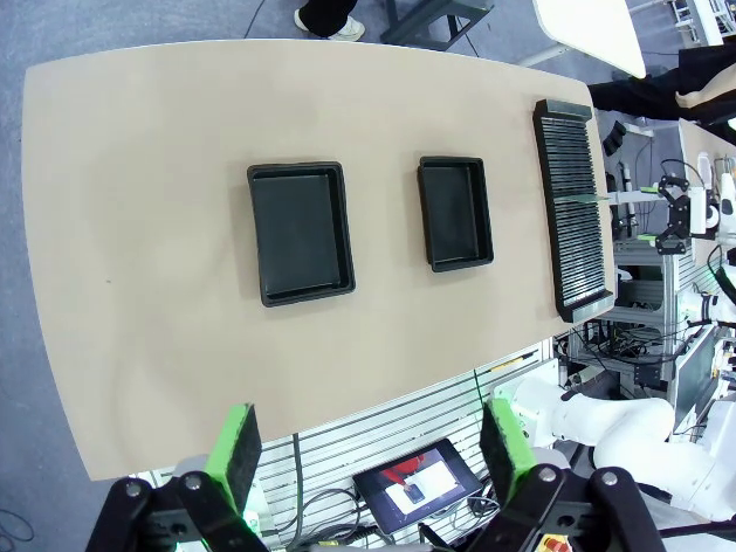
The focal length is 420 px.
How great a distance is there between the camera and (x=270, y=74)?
1.852 ft

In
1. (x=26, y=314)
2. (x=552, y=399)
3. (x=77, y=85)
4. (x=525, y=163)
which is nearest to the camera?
(x=77, y=85)

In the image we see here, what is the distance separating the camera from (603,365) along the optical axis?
2.05 metres

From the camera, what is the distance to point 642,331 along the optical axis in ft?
7.62

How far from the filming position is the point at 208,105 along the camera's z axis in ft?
1.73

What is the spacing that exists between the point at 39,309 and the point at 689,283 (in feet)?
7.45

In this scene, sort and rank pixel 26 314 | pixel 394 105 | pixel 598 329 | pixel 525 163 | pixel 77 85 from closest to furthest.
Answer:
1. pixel 77 85
2. pixel 394 105
3. pixel 525 163
4. pixel 26 314
5. pixel 598 329

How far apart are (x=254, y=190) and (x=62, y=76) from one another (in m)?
0.34

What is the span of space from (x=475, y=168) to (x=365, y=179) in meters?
0.21

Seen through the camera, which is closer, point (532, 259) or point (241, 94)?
point (241, 94)

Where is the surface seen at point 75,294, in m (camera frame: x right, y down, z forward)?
(-0.384, 0.023, 0.460)

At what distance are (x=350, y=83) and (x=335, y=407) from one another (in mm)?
513

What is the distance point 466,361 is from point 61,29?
5.496 feet

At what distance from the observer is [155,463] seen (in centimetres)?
51.2

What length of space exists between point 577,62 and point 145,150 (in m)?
2.78

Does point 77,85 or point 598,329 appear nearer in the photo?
point 77,85

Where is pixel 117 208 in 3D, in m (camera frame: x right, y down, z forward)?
(-0.328, -0.089, 0.481)

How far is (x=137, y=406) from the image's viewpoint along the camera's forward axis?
0.50 m

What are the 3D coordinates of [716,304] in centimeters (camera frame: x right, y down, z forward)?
(152.8, 12.1, 139.1)

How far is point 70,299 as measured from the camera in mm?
457

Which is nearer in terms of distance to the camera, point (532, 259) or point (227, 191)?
point (227, 191)

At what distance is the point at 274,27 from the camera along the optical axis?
4.589 ft

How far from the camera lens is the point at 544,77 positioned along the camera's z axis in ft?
2.74
